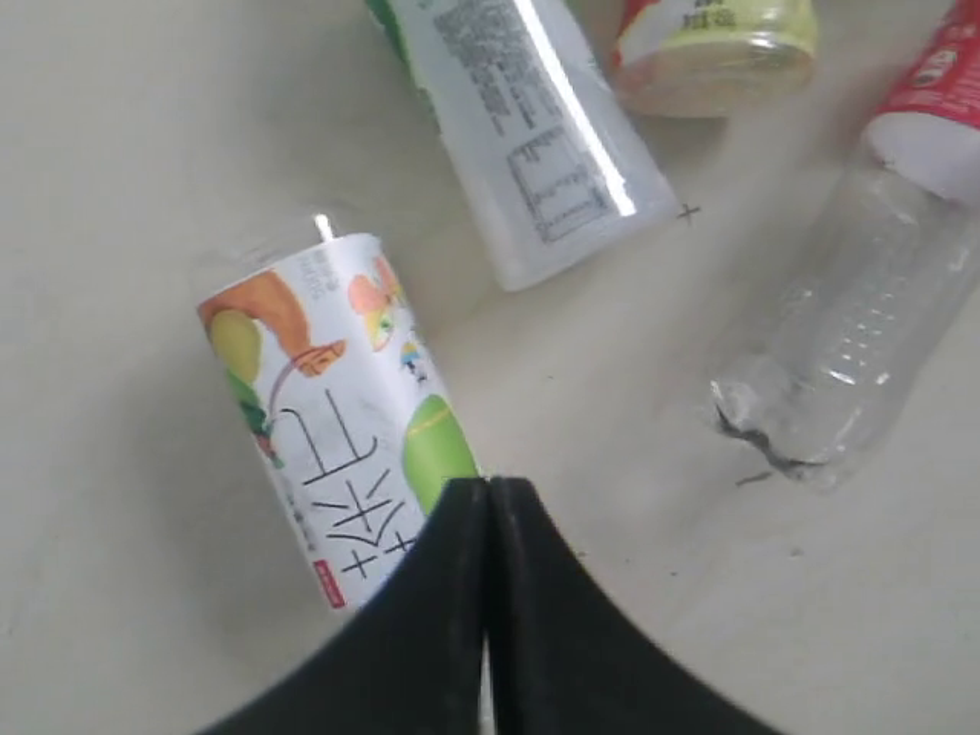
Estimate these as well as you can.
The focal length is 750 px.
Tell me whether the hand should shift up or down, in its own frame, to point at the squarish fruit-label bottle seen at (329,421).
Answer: Down.
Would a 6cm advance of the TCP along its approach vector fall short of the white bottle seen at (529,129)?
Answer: Yes.
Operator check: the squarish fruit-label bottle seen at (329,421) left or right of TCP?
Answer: Left.
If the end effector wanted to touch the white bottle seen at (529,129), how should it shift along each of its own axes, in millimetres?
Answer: Right by 11mm / up by 49mm / forward by 136mm.
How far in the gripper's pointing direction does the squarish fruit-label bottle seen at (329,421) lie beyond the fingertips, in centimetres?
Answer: 10.9cm.
